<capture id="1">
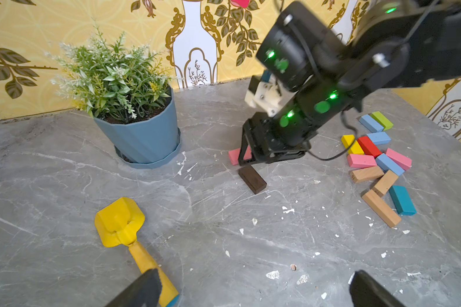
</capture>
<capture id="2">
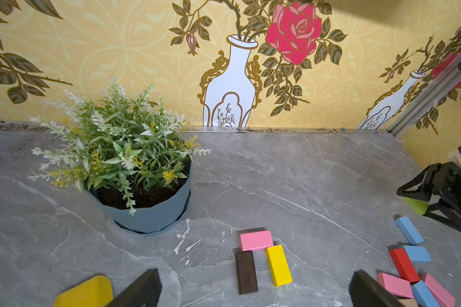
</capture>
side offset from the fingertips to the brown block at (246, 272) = left: 1 cm
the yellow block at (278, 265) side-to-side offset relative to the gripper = right: 5 cm
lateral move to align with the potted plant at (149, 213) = left: 13 cm
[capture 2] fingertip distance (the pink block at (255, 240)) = 28 cm
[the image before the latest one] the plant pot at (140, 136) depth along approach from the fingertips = 25 cm
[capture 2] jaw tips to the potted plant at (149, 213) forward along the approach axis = 13 cm
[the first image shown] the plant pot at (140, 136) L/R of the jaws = left
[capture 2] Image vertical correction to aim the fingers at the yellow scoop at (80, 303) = down
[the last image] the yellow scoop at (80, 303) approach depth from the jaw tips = 9 cm
